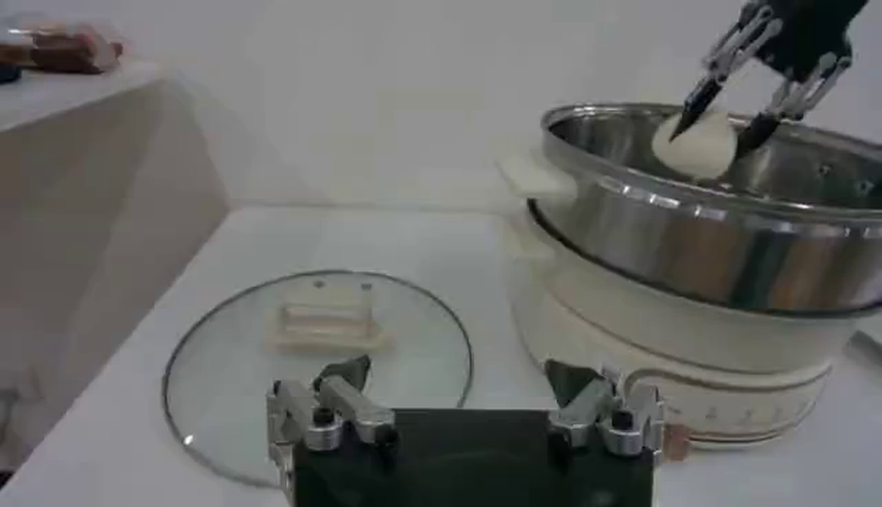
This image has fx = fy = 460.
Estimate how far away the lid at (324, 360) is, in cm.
43.6
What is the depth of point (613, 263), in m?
0.322
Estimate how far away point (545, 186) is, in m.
0.333
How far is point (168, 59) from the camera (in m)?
0.624
